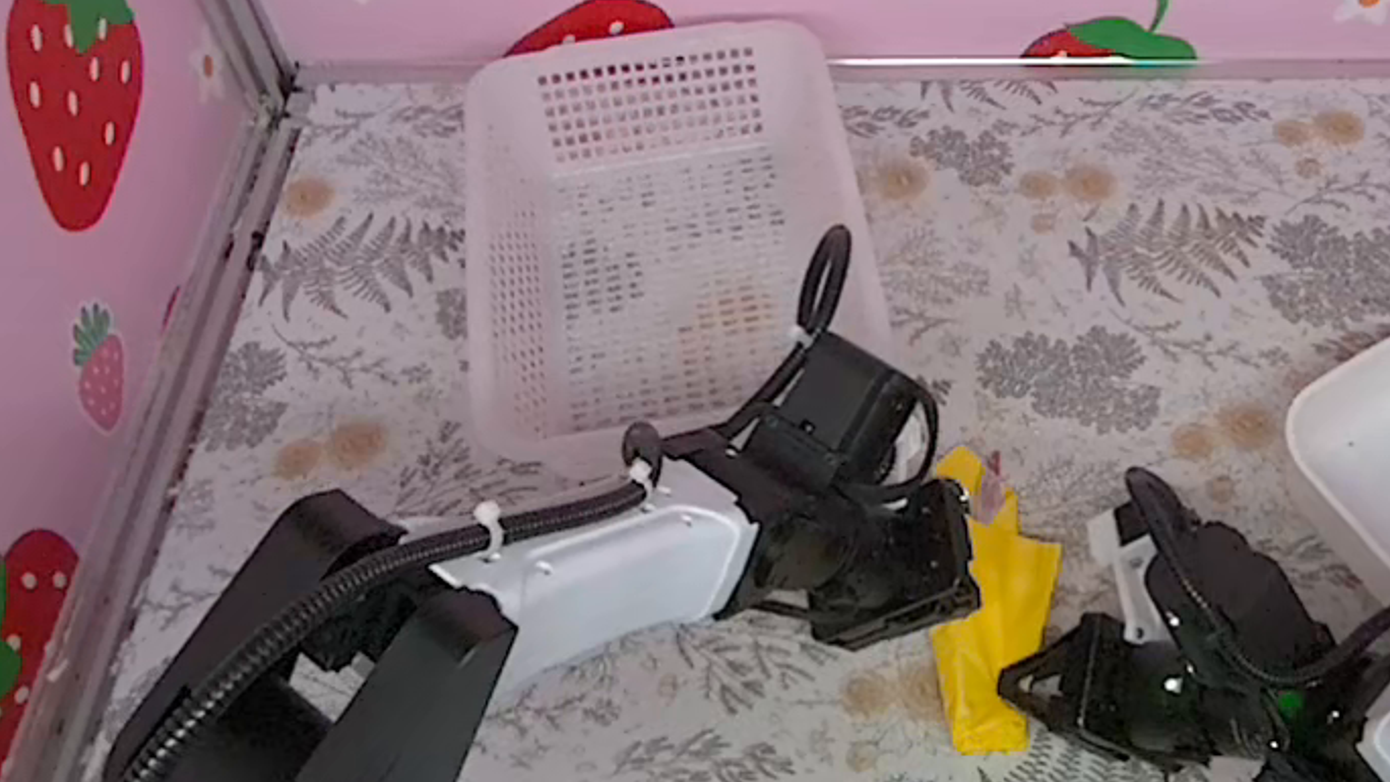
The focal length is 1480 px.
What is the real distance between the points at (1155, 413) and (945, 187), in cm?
25.5
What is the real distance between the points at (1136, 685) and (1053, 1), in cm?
60.0
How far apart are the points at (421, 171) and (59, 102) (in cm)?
26.4
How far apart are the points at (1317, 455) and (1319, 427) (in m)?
0.020
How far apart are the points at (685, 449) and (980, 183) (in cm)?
52.9
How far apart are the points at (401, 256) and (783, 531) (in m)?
0.564
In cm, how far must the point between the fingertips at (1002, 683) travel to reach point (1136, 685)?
11.9
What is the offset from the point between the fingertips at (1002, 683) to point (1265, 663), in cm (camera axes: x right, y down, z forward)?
11.5, -6.7, -18.0
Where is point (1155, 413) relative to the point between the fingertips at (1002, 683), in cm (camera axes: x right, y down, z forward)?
11.5, -14.7, 13.0
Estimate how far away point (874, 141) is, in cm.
120.3
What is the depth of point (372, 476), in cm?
100.8
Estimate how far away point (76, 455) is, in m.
1.019
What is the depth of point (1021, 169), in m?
1.178
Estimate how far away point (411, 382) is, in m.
1.053
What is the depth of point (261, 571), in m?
0.500
